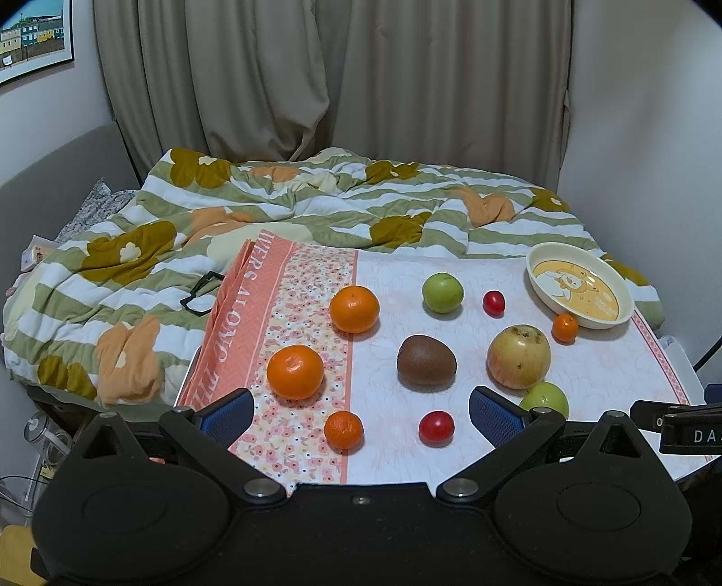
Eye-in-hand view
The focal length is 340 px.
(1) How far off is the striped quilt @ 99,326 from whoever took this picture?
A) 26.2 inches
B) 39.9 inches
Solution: A) 26.2 inches
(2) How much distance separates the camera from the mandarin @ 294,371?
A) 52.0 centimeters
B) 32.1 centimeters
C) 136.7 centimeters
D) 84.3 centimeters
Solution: B) 32.1 centimeters
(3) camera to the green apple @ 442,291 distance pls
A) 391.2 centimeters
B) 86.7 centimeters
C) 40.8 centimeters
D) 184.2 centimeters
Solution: C) 40.8 centimeters
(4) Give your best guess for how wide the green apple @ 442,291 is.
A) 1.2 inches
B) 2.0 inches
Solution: B) 2.0 inches
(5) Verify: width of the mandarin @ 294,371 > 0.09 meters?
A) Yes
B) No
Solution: B) No
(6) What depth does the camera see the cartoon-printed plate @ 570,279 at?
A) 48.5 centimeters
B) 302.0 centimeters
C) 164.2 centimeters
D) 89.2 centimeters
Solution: A) 48.5 centimeters
